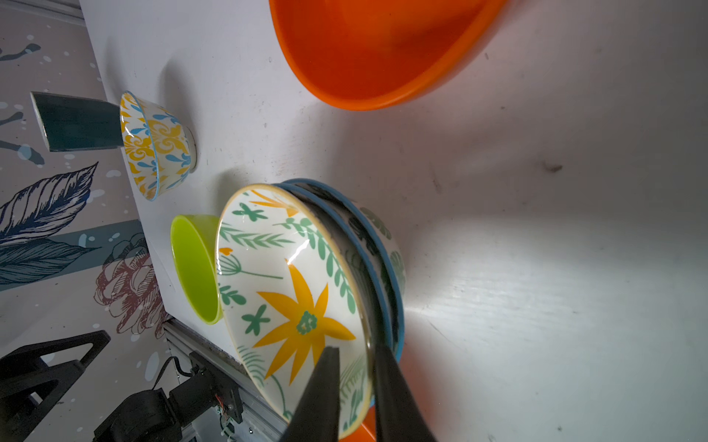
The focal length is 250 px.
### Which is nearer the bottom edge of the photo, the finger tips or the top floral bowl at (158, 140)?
the finger tips

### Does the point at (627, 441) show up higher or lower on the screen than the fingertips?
lower

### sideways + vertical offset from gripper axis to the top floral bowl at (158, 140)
left 8.6 in, then up 1.5 in

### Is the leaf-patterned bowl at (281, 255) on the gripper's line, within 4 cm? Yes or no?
no

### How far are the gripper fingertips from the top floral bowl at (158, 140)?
12.2 in

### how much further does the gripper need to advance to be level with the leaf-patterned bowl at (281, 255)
3.2 in

